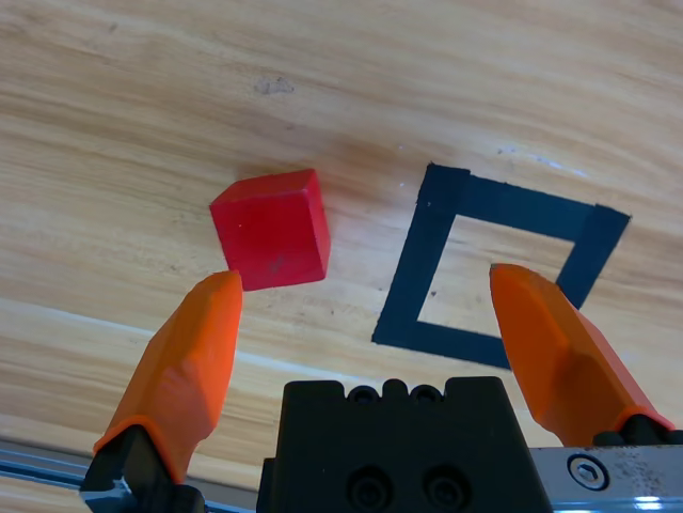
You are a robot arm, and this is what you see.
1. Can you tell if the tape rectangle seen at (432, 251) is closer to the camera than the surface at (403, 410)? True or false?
False
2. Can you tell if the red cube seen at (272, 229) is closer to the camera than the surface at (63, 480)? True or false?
True
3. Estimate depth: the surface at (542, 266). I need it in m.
About 0.214 metres
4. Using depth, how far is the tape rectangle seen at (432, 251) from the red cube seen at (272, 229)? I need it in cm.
About 8.7 centimetres
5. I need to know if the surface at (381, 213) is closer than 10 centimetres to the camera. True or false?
False
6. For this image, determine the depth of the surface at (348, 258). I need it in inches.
About 8.5 inches
